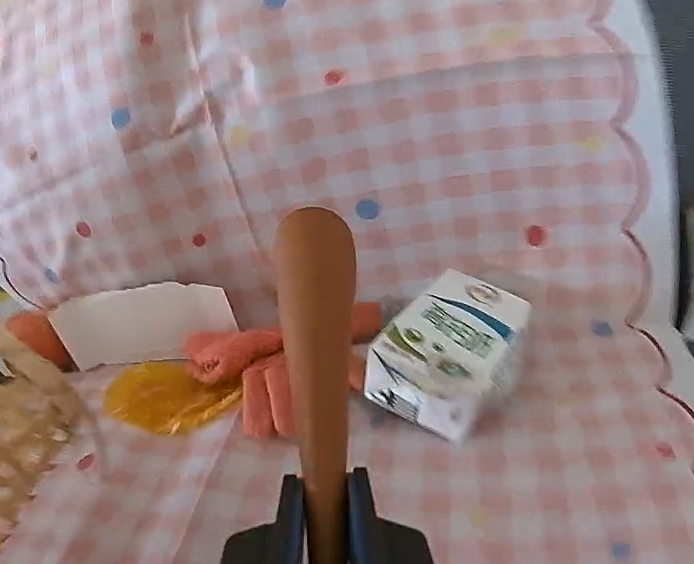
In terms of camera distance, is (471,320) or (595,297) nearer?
(471,320)

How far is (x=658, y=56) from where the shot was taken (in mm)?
265

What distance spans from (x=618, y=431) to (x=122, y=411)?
1.052ft

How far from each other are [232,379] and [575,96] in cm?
29.8

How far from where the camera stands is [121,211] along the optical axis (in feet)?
1.154

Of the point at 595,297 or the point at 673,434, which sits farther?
the point at 595,297

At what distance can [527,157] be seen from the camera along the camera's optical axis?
0.314 m

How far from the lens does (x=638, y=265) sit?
318 millimetres

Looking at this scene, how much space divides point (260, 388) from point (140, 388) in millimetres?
103

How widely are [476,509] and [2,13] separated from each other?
54.1 cm

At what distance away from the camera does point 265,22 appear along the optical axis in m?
0.305

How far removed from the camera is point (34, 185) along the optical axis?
358 millimetres

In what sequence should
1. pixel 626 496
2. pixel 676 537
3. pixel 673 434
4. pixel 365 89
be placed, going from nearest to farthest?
1. pixel 676 537
2. pixel 626 496
3. pixel 673 434
4. pixel 365 89

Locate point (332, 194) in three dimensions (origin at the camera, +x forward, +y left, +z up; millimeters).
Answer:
(343, 10, 60)

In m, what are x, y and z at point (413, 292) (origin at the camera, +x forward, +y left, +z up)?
(0.369, -0.048, -0.007)

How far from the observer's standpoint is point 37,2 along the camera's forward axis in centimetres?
32.3

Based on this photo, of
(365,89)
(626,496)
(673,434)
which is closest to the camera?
(626,496)

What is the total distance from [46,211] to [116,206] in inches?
3.05

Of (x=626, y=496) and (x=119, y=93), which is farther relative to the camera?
(x=119, y=93)

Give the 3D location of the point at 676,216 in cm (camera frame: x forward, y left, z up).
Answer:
(30.0, -23.0, 5.5)

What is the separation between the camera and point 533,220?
1.083ft

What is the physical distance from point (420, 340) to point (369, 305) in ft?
0.299

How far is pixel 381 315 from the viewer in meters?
0.370
